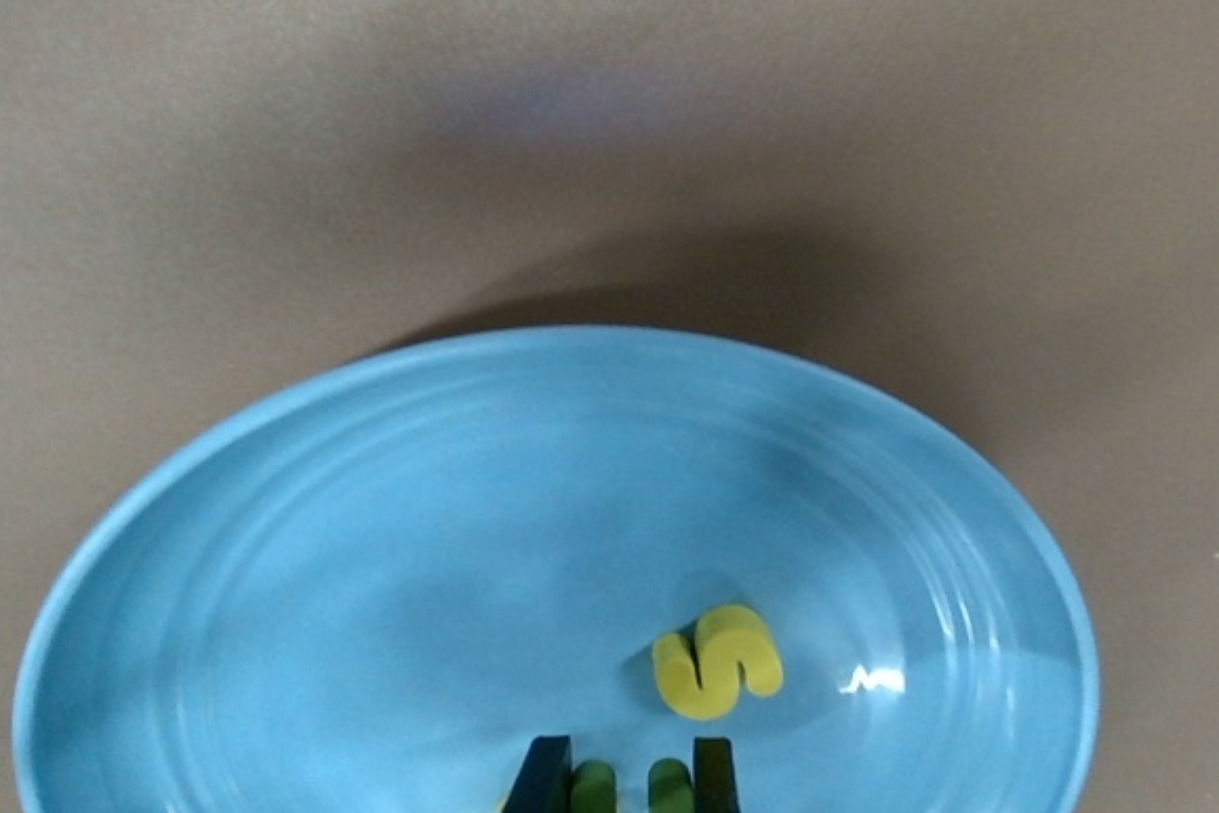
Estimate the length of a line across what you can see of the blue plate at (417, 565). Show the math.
Physical size ≈ 17.2 cm
Opposite edges: (25, 655), (1080, 599)
Size in pixels = √((1080 − 25)² + (655 − 599)²) = 1056 px
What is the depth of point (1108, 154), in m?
0.132
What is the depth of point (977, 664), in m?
0.166
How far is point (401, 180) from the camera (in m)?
0.123
